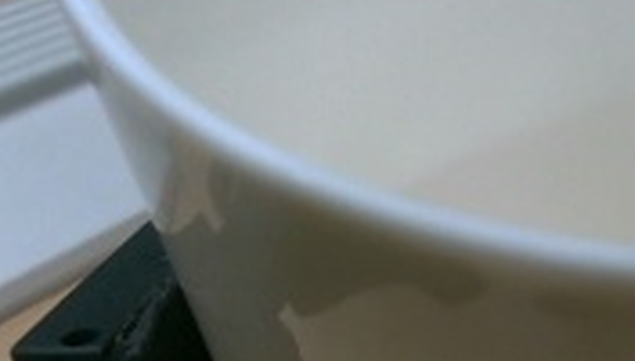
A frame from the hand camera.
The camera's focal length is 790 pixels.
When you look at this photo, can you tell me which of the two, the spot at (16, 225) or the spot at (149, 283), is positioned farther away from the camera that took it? The spot at (16, 225)
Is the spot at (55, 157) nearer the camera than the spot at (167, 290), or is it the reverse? The spot at (167, 290)
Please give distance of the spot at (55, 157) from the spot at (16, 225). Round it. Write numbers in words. Three centimetres
